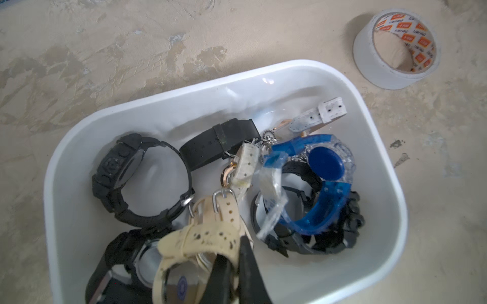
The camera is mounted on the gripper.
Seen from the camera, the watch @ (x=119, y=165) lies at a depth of 13.0 cm.
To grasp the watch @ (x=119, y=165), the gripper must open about 7.4 cm.
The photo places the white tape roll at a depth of 21.5 cm.
